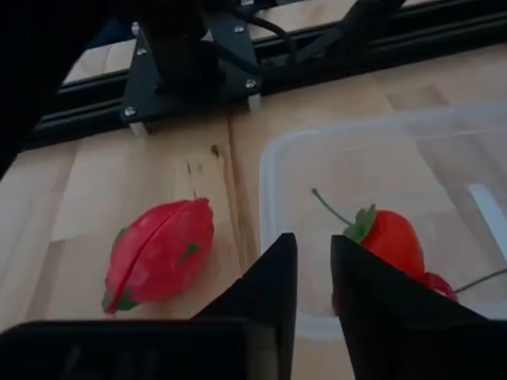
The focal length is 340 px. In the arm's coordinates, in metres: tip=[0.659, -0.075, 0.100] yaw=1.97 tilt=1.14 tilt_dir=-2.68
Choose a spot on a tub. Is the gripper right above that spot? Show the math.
Tub: at (429, 157)
Where the gripper would land: (326, 349)
Error right in the picture ~ 0.081 m
Error up in the picture ~ 0.121 m
Picture right, in the arm's axes = (cos(yaw), sin(yaw)) = (cos(1.97), sin(1.97)) = (-0.389, 0.921)
Picture up, in the arm's axes = (-sin(yaw), cos(yaw)) = (-0.921, -0.389)
Move = error right * picture right + error up * picture up = 0.081 * (-0.389, 0.921) + 0.121 * (-0.921, -0.389) = (-0.143, 0.028) m
Target = tip + move = (0.659, -0.075) + (-0.143, 0.028) = (0.516, -0.047) m
Length of the move = sqrt((-0.143)**2 + 0.028**2) = 0.146 m
Lined up (within 0.02 m)? 0.146 >= 0.02, so no
